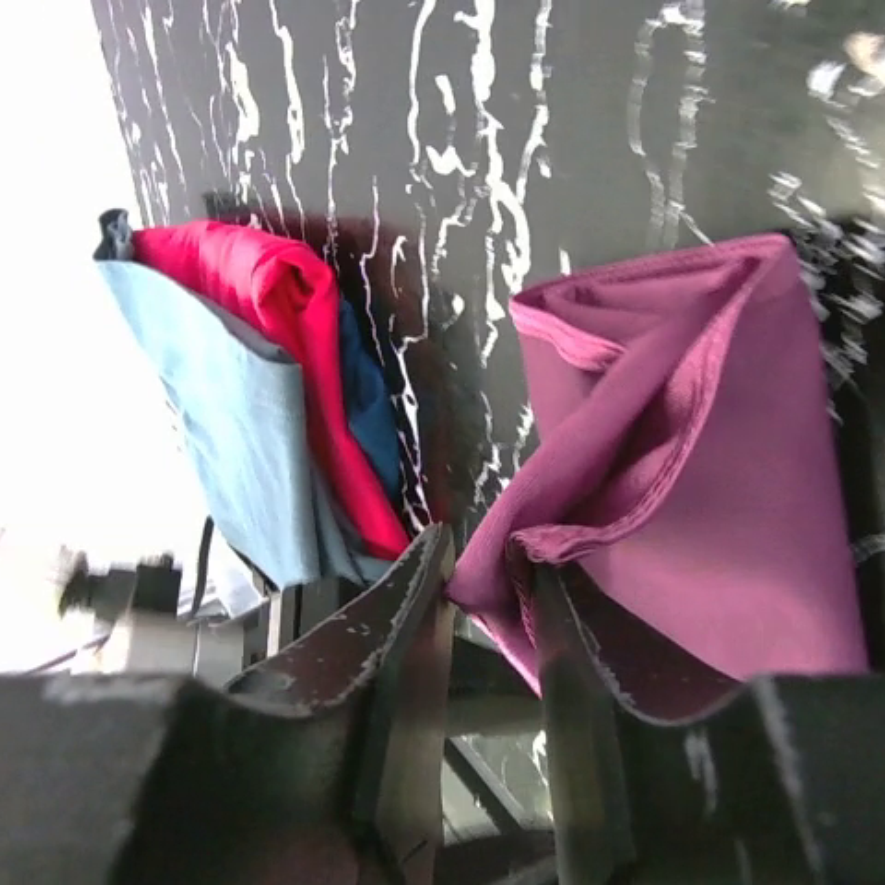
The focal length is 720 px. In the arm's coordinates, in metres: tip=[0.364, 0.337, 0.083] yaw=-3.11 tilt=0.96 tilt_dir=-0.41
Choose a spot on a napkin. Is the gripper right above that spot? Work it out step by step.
Napkin: pixel (708, 461)
Where the gripper would land: (705, 439)
Offset right in the picture ≈ 0.023 m
Offset up in the picture ≈ 0.015 m (as if seen from straight overhead; perspective puts the point's pixel below the landing spot)
Picture right, in the arm's axes = (cos(yaw), sin(yaw)) = (cos(-3.11), sin(-3.11)) = (-1.000, -0.032)
Picture up, in the arm's axes = (-sin(yaw), cos(yaw)) = (0.032, -1.000)
Move = offset right * picture right + offset up * picture up = 0.023 * (-1.000, -0.032) + 0.015 * (0.032, -1.000) = (-0.023, -0.016) m
Target = tip + move = (0.364, 0.337) + (-0.023, -0.016) = (0.341, 0.321) m
Length of the move = sqrt((-0.023)^2 + (-0.016)^2) = 0.028 m
Lined up (within 0.02 m)? 0.028 >= 0.02, so no
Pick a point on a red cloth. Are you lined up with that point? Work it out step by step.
Red cloth: pixel (277, 314)
Where the gripper would land: (705, 439)
Offset right in the picture ≈ -0.190 m
Offset up in the picture ≈ -0.009 m (as if seen from straight overhead; perspective puts the point's pixel above the landing spot)
Picture right, in the arm's axes = (cos(yaw), sin(yaw)) = (cos(-3.11), sin(-3.11)) = (-1.000, -0.032)
Picture up, in the arm's axes = (-sin(yaw), cos(yaw)) = (0.032, -1.000)
Move = offset right * picture right + offset up * picture up = -0.190 * (-1.000, -0.032) + (-0.009) * (0.032, -1.000) = (0.190, 0.015) m
Target = tip + move = (0.364, 0.337) + (0.190, 0.015) = (0.554, 0.352) m
Length of the move = sqrt(0.190^2 + 0.015^2) = 0.191 m
Lined up (within 0.02 m)? 0.191 >= 0.02, so no
